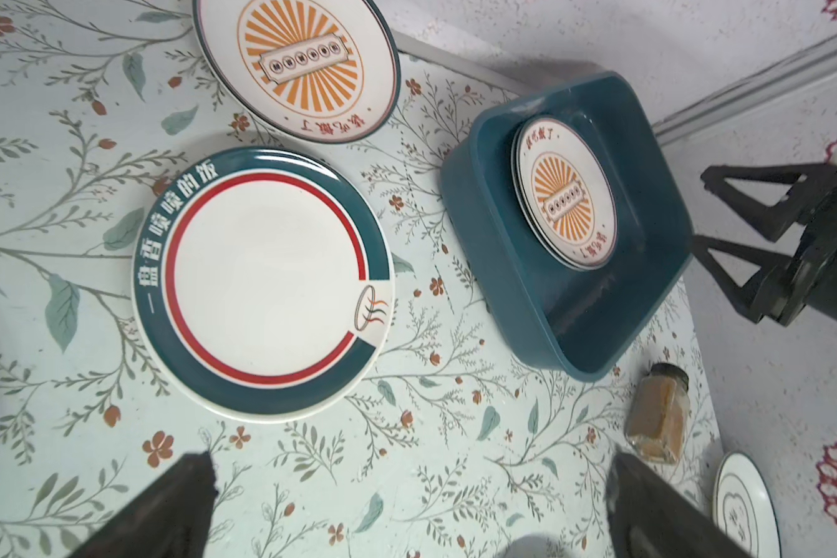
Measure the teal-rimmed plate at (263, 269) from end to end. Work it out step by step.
Actual size ≈ 17.9 cm
Opposite edges: (263, 148), (263, 421)
Size in pixels = 421 − 148 = 273 px
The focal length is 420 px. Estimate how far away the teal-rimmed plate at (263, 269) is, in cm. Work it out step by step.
Depth = focal length × actual size / size in pixels = 420 × 17.9 / 273 = 27.5 cm
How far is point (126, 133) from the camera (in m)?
0.279
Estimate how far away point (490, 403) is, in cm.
39.0
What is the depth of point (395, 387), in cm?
34.1
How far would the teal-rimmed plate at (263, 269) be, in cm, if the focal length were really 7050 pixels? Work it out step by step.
Depth = focal length × actual size / size in pixels = 7050 × 17.9 / 273 = 462.3 cm
